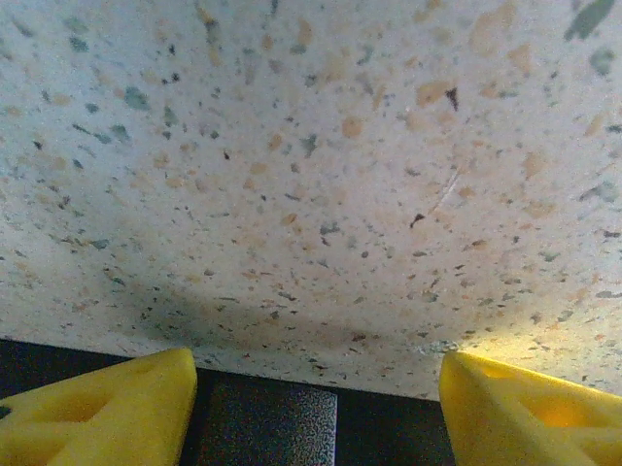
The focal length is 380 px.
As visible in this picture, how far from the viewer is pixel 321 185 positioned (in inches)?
2.43

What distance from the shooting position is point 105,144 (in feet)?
0.20

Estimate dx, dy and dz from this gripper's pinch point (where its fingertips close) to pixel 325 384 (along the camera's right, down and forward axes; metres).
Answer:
(0.003, 0.011, 0.018)

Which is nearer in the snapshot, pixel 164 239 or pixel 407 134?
pixel 407 134

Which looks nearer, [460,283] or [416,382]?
[460,283]

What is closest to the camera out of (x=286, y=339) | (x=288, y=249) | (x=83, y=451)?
(x=83, y=451)

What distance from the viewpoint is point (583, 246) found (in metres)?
0.07

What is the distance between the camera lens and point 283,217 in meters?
0.07

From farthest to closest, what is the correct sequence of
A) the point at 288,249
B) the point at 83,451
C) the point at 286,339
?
the point at 286,339
the point at 288,249
the point at 83,451

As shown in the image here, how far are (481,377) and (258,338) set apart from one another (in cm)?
5.2

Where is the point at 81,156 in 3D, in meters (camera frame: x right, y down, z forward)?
(-0.038, -0.013, 0.062)

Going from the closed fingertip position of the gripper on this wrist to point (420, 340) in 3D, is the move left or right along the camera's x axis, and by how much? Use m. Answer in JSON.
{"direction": "right", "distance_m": 0.025}

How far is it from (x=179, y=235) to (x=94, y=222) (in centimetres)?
1.7

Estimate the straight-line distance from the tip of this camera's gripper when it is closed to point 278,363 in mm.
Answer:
16

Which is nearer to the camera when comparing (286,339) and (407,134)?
(407,134)

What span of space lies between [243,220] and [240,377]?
6.1 centimetres

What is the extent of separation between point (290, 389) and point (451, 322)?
52 millimetres

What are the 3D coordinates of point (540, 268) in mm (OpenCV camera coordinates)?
(43, 7, 70)

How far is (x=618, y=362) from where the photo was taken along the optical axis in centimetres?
8.9

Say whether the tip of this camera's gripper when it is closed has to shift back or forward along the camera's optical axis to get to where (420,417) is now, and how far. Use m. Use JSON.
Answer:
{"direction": "forward", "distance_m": 0.019}

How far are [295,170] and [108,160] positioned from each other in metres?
0.03

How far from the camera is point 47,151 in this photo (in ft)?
0.20

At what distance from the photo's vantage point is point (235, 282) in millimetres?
82

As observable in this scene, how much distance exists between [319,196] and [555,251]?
0.04 metres

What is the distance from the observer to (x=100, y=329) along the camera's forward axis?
4.00 inches

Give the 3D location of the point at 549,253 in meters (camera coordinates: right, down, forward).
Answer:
(0.043, 0.004, 0.067)

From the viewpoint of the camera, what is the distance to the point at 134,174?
6.4cm
